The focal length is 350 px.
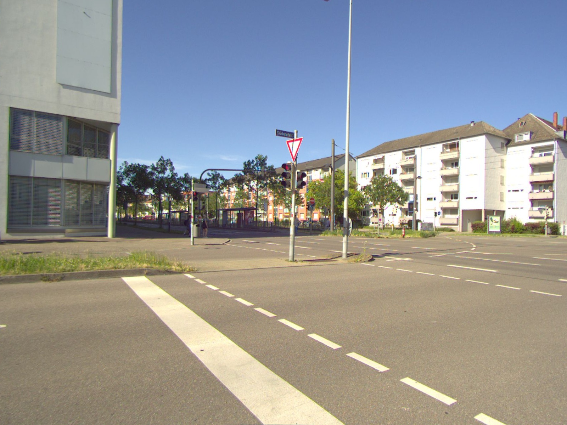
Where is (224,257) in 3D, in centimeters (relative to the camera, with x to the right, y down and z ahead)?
(-197, 145, 1153)

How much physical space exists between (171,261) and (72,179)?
15.2m

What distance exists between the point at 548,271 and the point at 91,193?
924 inches

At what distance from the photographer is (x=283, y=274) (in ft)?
28.1

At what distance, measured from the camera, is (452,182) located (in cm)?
5834

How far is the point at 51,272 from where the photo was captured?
7.02 metres

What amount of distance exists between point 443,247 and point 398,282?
37.8 feet

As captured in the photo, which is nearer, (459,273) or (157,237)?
(459,273)

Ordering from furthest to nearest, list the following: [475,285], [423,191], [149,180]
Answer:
[423,191]
[149,180]
[475,285]

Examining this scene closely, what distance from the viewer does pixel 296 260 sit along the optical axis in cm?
1104

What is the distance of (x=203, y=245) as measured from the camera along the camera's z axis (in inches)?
695

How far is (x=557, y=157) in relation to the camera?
179ft

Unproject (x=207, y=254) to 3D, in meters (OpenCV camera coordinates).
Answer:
(-2.84, 1.50, 13.04)

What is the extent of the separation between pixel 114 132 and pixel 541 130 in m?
61.7

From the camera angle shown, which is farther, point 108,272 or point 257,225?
point 257,225

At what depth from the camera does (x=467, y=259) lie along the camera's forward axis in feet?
41.3

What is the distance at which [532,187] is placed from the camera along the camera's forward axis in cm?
5667

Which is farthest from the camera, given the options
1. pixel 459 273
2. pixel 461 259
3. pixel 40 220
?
pixel 40 220

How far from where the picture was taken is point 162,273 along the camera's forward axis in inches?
317

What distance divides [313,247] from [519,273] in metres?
8.92

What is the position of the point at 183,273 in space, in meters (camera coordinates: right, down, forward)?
(-2.39, 1.40, 8.27)

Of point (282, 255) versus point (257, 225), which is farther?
point (257, 225)

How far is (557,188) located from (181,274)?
64.7m
